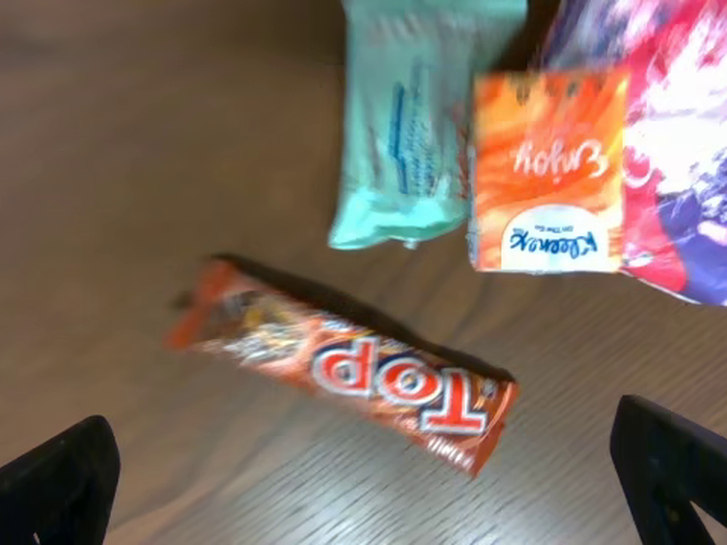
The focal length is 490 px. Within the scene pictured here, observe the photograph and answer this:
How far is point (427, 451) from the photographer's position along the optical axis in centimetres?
27.0

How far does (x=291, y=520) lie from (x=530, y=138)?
0.232 metres

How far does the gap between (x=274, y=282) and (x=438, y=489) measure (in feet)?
0.476

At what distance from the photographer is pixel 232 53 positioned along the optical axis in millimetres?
262

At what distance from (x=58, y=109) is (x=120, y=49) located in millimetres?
48

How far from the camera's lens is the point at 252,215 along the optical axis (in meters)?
0.266

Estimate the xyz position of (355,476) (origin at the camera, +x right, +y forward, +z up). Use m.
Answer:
(-0.005, 0.271, -0.112)

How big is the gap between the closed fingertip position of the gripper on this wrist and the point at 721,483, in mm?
59

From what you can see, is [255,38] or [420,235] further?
[255,38]

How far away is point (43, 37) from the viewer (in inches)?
10.30

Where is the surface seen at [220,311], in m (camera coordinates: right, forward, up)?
(-0.076, 0.257, -0.020)

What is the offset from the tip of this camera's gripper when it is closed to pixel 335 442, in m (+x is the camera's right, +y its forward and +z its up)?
(-0.013, 0.175, -0.059)

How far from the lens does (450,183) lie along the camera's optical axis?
0.739 ft

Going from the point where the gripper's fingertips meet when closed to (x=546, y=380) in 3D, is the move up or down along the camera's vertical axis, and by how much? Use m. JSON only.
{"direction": "down", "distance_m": 0.024}

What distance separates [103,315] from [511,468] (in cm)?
24.0

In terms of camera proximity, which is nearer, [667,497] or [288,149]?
[667,497]

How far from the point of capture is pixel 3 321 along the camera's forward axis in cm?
26.9

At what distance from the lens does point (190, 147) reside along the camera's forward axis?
0.264 metres

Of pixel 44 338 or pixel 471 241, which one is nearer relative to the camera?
pixel 471 241

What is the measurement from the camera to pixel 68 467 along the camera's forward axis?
8.0cm

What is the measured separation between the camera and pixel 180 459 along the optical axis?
272mm

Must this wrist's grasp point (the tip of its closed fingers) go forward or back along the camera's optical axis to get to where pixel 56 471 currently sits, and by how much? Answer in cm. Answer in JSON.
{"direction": "back", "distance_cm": 1.8}

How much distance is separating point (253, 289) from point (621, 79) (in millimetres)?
186

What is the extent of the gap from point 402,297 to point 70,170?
0.195 metres

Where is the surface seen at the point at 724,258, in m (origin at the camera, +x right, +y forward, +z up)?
(0.152, 0.209, 0.006)

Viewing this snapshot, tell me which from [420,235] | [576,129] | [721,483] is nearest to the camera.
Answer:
[721,483]

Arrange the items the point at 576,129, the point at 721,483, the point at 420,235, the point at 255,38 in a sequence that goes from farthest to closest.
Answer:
the point at 255,38, the point at 420,235, the point at 576,129, the point at 721,483
